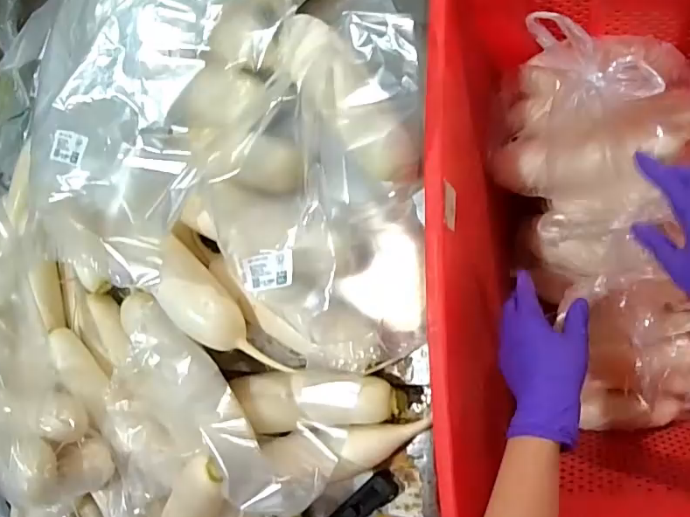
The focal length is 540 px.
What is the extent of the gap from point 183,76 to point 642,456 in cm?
66.5

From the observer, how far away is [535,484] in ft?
1.244

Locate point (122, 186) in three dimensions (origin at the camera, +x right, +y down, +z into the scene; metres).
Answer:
(-0.240, -0.075, 0.532)

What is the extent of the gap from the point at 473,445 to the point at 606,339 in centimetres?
20.6

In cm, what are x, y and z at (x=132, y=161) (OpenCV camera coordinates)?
(-22.9, -9.9, 52.7)

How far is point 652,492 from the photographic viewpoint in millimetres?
451

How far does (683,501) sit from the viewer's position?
0.420 metres

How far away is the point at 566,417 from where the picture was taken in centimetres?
41.1

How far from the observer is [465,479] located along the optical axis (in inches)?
18.81

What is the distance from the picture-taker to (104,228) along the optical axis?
1.902 feet

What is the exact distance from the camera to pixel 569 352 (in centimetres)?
44.3

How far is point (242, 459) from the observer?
433 mm

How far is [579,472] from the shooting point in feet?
1.735

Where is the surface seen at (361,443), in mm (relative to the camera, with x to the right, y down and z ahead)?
(9, 167, 471)
